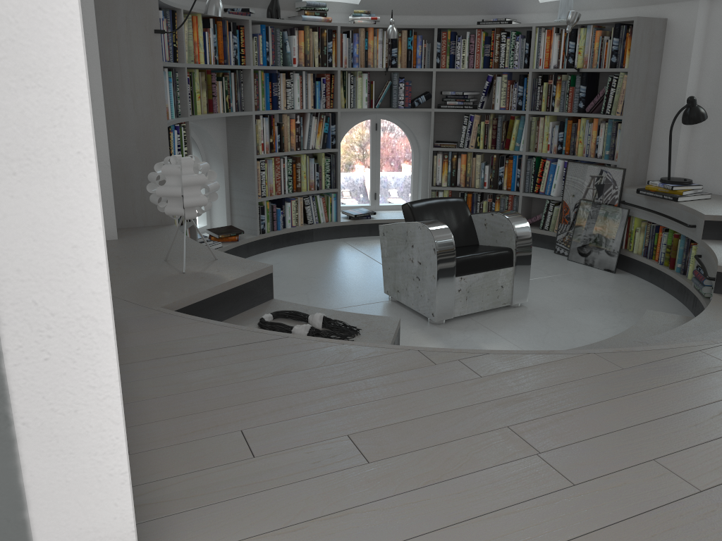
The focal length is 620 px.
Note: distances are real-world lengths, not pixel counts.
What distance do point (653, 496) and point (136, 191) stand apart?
3.20 meters

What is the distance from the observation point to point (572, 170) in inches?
221

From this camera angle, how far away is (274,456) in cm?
151

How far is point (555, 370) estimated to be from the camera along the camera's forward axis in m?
1.96

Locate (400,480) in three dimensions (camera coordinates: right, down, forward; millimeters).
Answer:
(89, 520, 1421)

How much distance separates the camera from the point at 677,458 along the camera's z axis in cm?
151

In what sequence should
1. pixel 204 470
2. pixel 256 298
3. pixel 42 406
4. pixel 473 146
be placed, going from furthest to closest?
pixel 473 146 → pixel 256 298 → pixel 204 470 → pixel 42 406

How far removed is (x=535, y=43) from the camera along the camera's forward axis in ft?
18.6

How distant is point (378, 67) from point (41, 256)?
5405mm

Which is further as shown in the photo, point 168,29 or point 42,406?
point 168,29

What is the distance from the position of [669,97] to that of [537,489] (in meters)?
4.68

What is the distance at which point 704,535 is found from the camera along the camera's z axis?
1257mm

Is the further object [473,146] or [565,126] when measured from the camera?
[473,146]

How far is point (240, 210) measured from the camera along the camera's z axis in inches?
226

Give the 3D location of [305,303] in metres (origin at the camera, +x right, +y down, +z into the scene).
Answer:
(-0.40, 0.37, 4.51)

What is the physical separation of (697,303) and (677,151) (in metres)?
1.49

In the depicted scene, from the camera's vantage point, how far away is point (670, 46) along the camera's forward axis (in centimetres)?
508

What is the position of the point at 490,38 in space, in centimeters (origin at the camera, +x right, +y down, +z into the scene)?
(121, -200, 586)

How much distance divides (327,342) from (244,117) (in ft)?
12.3

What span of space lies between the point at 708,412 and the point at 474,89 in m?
5.02

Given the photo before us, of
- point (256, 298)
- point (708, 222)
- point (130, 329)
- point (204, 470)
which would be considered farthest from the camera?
point (708, 222)

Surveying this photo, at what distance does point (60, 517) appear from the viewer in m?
1.05
